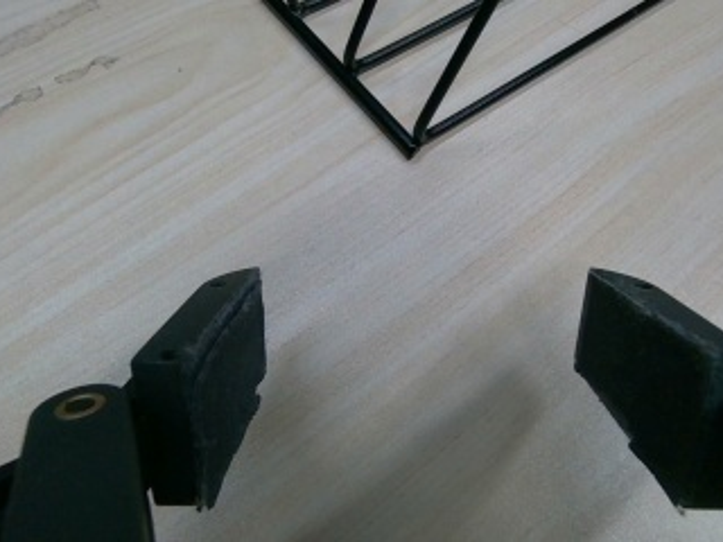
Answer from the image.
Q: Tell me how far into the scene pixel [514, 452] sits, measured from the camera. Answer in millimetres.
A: 113 mm
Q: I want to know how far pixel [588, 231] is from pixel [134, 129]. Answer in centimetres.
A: 13.4 cm
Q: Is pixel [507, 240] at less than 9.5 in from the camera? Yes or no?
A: yes
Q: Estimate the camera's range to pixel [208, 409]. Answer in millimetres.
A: 70 mm
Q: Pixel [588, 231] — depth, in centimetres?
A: 13.5 cm
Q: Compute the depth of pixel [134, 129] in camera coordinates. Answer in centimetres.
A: 14.6 cm
